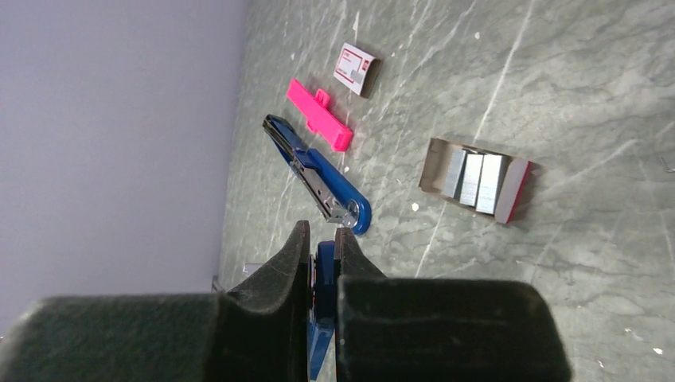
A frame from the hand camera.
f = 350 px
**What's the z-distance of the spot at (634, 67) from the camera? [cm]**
About 16.0 centimeters.

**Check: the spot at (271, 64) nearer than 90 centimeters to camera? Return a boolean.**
True

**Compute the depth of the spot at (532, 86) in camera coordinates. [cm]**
It's about 20.2 centimeters away.

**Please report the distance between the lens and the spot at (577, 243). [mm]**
Estimated at 173 millimeters.

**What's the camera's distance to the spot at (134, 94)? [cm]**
72.1 centimeters, roughly.

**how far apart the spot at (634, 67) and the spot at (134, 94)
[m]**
They're about 0.818 meters apart.

